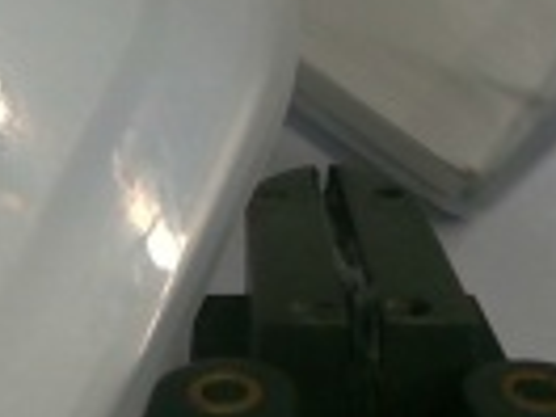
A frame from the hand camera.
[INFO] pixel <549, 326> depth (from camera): 151 millimetres
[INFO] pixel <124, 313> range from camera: 137 millimetres
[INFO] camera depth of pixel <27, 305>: 137 millimetres
